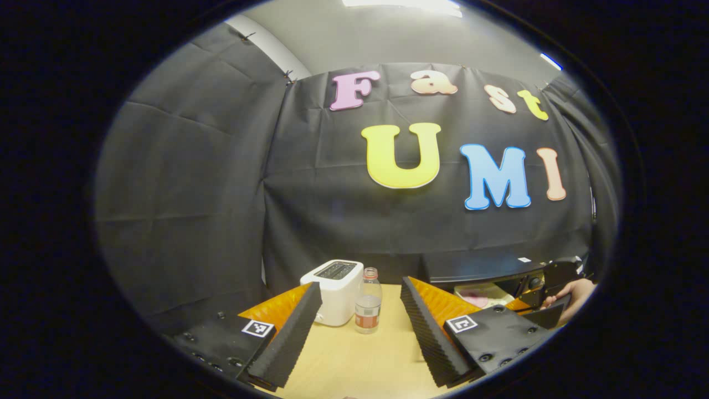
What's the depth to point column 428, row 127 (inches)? 27.3 in
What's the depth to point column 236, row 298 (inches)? 20.6 in
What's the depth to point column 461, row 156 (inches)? 25.0 in
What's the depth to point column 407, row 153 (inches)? 28.1 in
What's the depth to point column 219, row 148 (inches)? 21.6 in
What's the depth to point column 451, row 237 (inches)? 25.0 in
